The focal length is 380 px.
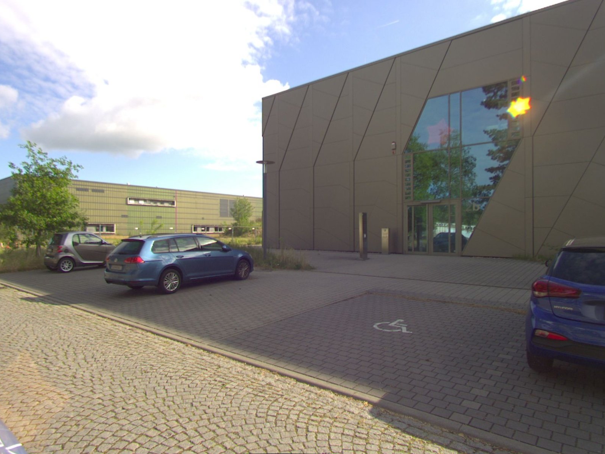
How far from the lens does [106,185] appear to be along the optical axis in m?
69.0

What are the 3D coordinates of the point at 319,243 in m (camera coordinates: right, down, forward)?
(0.99, 0.95, 22.16)

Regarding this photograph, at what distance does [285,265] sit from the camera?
14.2 meters

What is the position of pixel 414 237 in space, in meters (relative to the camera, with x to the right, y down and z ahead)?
(5.49, 0.50, 18.84)

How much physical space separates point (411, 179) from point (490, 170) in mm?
25613

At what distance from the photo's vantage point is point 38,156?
1628 centimetres

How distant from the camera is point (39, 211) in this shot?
16.6 meters

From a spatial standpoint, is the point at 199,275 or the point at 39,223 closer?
the point at 199,275

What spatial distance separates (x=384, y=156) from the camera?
19.8 metres

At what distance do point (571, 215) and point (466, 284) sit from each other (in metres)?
8.04

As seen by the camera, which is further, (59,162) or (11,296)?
(59,162)

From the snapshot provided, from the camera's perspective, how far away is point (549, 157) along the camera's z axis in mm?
15487

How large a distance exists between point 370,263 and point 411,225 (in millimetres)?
4375

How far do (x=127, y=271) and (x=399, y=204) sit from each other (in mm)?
13995

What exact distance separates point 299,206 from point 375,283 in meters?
13.4

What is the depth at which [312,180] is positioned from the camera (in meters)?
22.6

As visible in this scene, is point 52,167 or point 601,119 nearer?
point 601,119

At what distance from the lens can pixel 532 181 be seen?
51.9 ft

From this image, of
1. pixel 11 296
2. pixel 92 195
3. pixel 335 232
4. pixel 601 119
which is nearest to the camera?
pixel 11 296

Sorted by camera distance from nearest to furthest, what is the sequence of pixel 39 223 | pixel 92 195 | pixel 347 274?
pixel 347 274
pixel 39 223
pixel 92 195

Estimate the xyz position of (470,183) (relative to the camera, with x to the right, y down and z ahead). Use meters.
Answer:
(18.26, -4.60, 42.13)

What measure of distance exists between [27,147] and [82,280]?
28.8 feet

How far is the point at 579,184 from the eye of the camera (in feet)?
49.0
